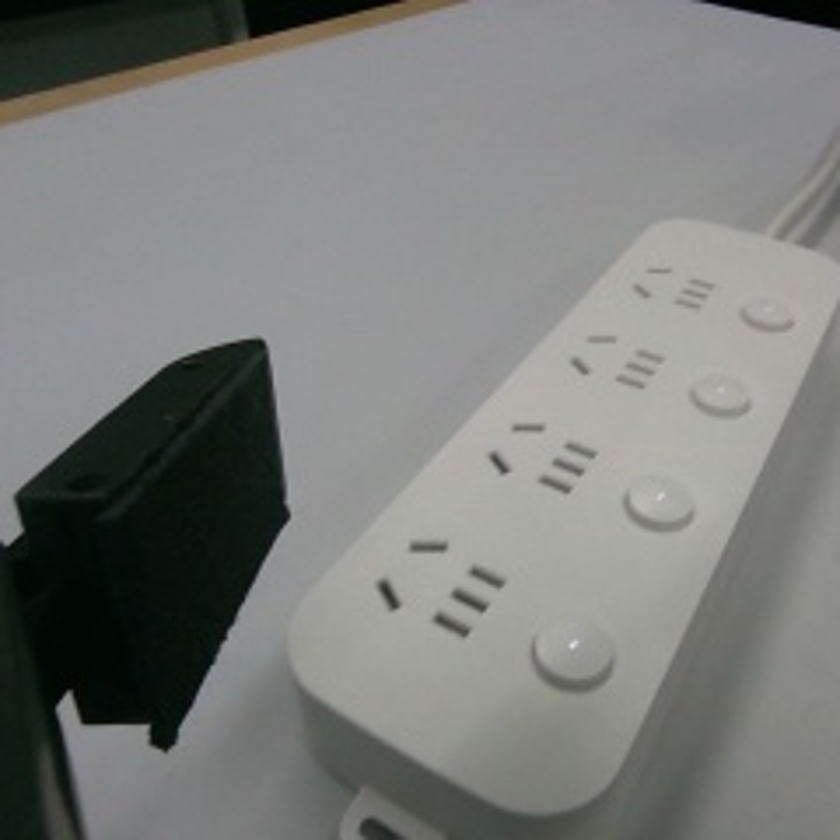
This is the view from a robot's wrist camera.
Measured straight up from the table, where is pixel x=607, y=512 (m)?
0.029 m
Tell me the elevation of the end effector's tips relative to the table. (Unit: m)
0.088 m
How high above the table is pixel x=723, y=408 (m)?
0.031 m
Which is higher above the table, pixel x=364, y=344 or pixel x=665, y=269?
Pixel x=665, y=269
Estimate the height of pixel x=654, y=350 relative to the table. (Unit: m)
0.030 m
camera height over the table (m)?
0.157 m
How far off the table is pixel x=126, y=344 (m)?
0.000 m
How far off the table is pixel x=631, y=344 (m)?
0.030 m
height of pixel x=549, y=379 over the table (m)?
0.030 m
